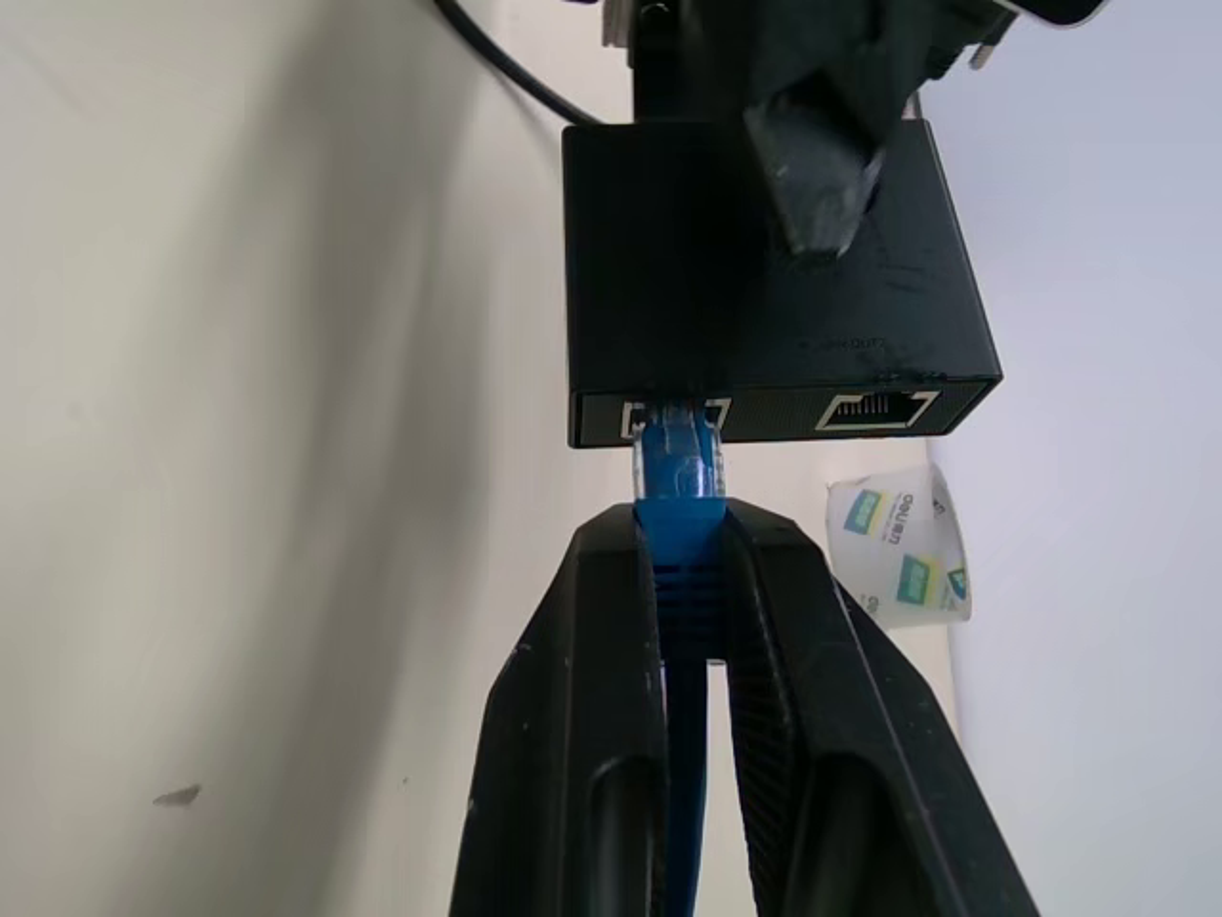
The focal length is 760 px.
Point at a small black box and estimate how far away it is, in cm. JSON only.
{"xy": [694, 304], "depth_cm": 9.8}
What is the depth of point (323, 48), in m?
0.168
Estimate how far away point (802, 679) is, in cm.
6.3
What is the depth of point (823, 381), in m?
0.094
